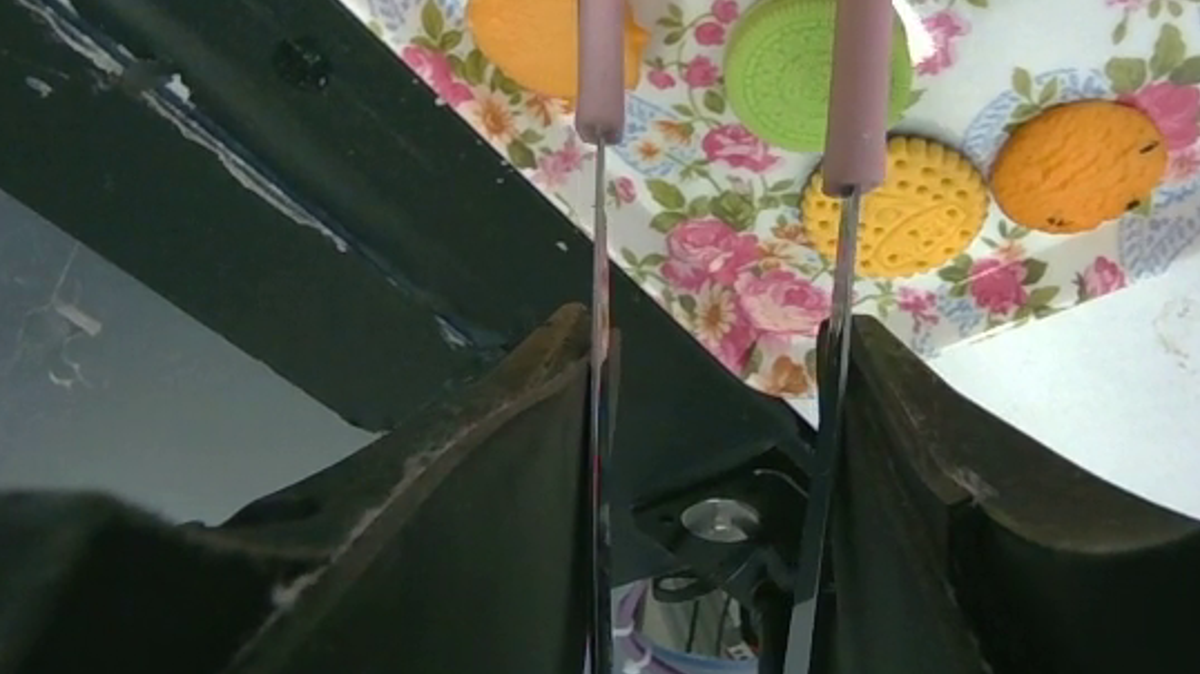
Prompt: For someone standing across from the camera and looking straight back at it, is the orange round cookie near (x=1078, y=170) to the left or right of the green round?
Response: left

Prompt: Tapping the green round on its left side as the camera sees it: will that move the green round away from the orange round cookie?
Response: no

